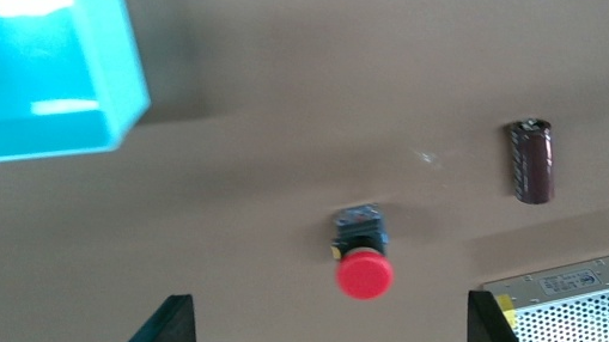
the red-capped button lateral side vs the fingertips = right
range to the cyan box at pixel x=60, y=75 from gripper tips (millimetres) = 291
forward gap from the fingertips along the tool axis to the red-capped button (millimetres) = 149
